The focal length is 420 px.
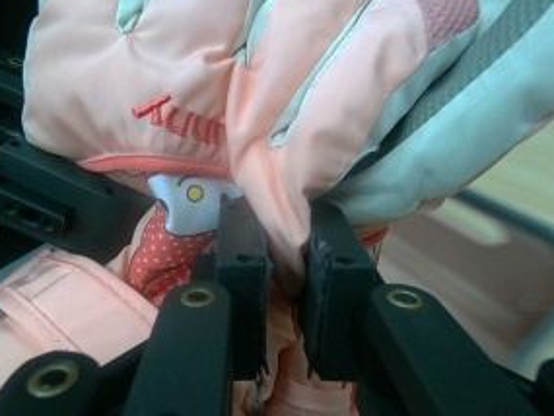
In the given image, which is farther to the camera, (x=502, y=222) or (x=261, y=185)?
(x=502, y=222)

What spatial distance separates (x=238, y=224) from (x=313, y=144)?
0.074ft

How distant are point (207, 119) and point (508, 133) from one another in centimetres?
6.2

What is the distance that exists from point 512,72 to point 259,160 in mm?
52

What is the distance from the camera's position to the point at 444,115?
0.299ft

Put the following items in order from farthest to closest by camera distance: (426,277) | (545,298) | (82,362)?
1. (426,277)
2. (545,298)
3. (82,362)

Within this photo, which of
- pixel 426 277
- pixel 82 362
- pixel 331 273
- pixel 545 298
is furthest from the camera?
pixel 426 277

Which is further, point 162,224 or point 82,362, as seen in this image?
point 162,224

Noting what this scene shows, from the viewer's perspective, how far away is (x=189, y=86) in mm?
90

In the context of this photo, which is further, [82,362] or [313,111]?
[313,111]

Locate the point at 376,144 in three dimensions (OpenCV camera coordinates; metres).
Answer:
(0.021, -0.013, 0.092)

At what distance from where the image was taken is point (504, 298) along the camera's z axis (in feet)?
1.015

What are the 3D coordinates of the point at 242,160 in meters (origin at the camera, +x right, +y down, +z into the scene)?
(-0.008, -0.011, 0.095)

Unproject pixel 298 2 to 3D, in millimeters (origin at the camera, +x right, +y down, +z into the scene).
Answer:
(4, -42, 87)

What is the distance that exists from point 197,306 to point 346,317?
0.094 feet

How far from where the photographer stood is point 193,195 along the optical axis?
0.316ft

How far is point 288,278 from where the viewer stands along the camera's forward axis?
93mm

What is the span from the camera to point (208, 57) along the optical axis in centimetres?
9.0

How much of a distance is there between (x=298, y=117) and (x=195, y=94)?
23mm

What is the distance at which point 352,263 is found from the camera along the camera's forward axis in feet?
0.255

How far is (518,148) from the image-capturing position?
42.7 cm

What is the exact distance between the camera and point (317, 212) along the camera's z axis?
3.73 inches
